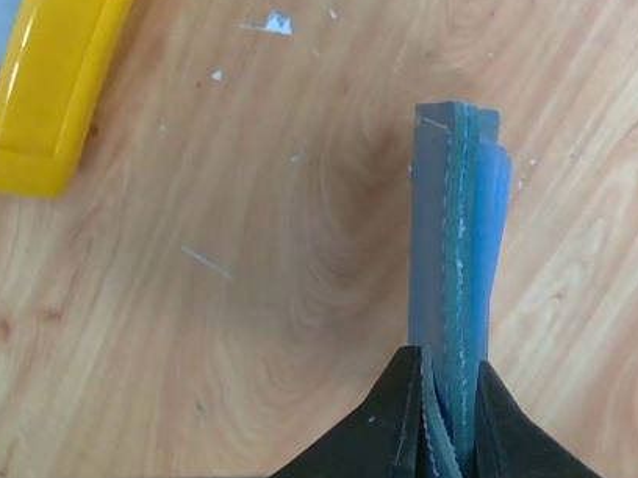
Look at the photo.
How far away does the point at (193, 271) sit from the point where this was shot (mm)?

279

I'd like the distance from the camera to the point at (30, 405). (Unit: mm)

299

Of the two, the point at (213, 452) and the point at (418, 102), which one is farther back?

point at (213, 452)

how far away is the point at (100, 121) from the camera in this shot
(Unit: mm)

270

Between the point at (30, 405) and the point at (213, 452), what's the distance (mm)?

75

